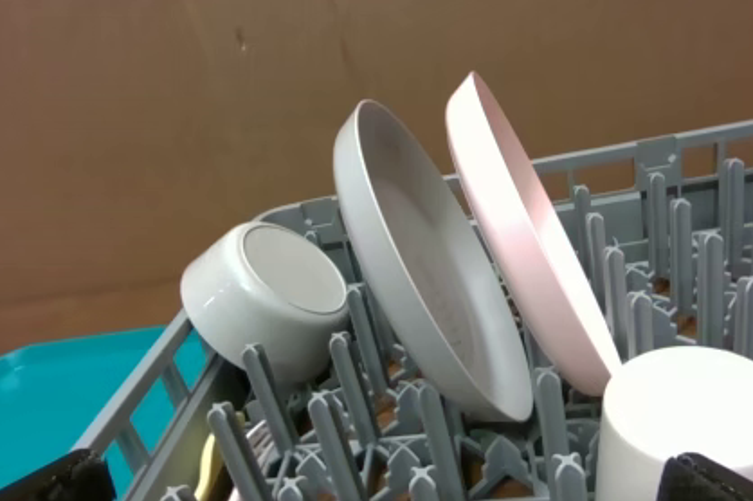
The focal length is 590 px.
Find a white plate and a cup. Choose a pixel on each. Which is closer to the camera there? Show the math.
White plate: at (427, 269), depth ≈ 33.2 cm
Cup: at (696, 402), depth ≈ 18.6 cm
Comparison: 18.6 < 33.2
Closer: cup
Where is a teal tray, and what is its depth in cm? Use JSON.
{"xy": [6, 422], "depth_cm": 49.6}
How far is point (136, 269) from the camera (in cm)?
71.9
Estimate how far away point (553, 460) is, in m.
0.210
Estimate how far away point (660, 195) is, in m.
0.464
